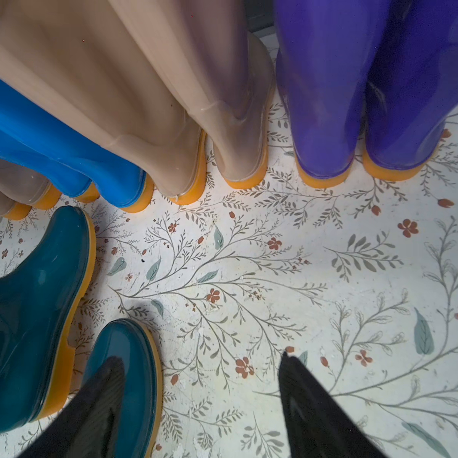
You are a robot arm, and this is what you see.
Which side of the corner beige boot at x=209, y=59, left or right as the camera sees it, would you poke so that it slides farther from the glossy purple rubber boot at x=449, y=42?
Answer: right
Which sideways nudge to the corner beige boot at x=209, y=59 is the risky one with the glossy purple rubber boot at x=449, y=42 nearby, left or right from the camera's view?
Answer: right
